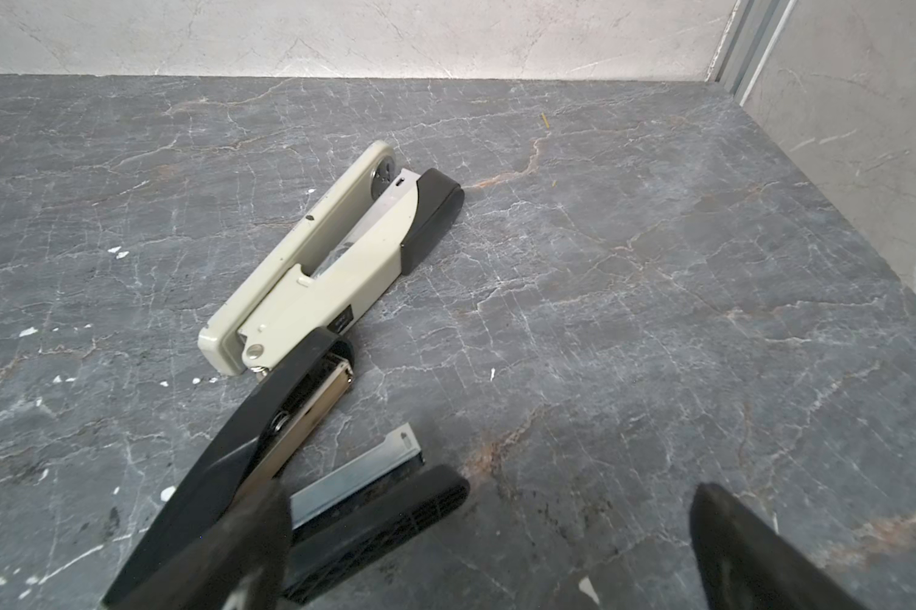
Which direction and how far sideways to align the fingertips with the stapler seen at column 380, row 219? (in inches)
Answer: left: 2.4 inches
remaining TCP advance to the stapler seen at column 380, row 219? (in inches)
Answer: about 5.9 inches
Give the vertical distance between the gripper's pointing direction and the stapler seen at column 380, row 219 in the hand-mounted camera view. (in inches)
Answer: up: 0.3 inches
